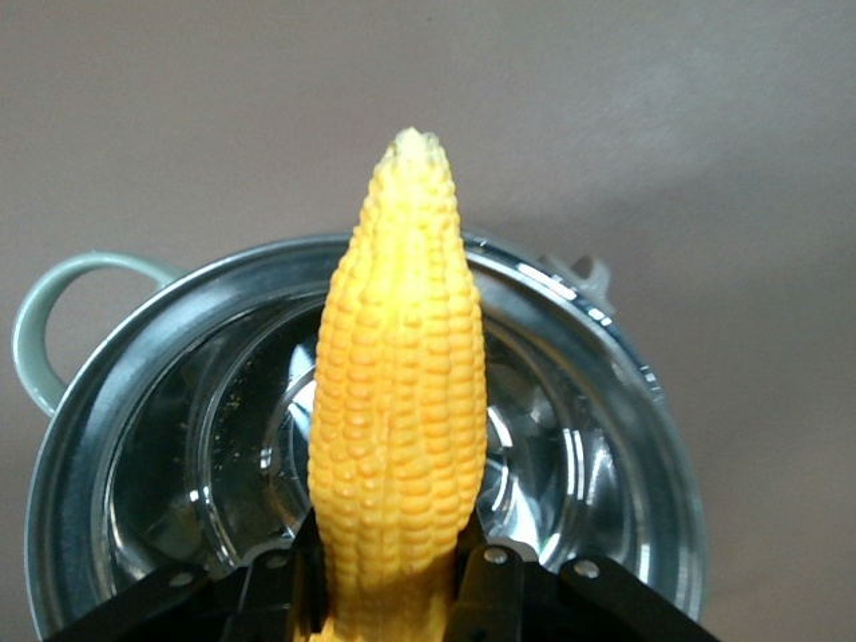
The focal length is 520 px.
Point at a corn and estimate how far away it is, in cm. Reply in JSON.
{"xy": [396, 438], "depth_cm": 11.4}
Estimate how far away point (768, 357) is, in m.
0.286
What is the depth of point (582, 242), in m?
0.281
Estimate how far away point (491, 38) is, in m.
0.269
